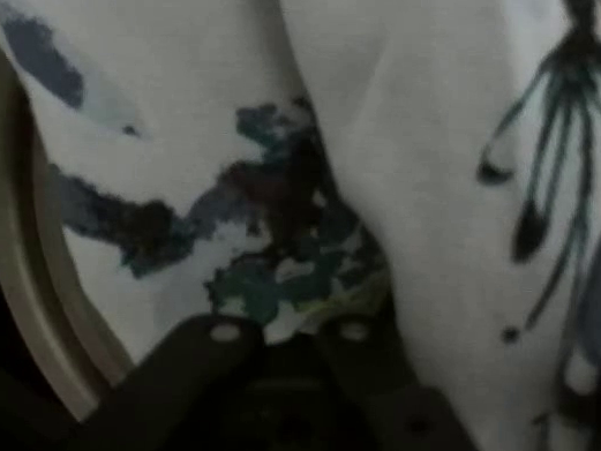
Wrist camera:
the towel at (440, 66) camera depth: 4.6 in
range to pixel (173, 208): 5.8 in
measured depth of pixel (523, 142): 4.5 in
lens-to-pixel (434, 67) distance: 4.6 in
